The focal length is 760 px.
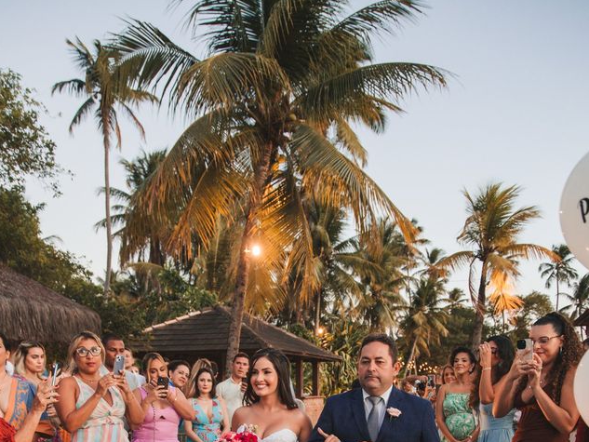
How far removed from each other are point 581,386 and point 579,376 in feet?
0.19

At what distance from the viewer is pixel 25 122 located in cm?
2008

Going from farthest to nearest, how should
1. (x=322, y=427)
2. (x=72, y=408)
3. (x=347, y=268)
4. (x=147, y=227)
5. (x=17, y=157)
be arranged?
(x=347, y=268) → (x=17, y=157) → (x=147, y=227) → (x=72, y=408) → (x=322, y=427)

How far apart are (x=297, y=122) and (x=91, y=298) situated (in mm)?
8970

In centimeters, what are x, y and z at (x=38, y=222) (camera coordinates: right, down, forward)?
(-722, 5, 2146)

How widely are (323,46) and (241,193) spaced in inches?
144

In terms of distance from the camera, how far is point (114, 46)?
15.9 metres

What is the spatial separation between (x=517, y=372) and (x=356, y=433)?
1.26 meters

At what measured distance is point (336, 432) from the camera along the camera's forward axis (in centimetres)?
446

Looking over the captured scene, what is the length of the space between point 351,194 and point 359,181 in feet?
1.09

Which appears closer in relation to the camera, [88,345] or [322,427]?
[322,427]

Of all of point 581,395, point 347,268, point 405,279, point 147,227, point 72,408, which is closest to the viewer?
point 581,395

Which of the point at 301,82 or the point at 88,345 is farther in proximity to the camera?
the point at 301,82

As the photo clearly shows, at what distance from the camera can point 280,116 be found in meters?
16.1

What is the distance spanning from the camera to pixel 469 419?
8.01 m

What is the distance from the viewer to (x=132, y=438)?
747 cm

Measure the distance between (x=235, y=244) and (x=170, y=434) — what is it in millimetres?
11337

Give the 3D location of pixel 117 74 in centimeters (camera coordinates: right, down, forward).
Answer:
(-367, -304, 1580)

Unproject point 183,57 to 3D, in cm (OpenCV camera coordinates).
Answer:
(-235, -347, 1613)

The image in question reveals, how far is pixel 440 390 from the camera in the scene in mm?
8219

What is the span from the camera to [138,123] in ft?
113

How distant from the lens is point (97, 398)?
568cm

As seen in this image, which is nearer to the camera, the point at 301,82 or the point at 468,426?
the point at 468,426
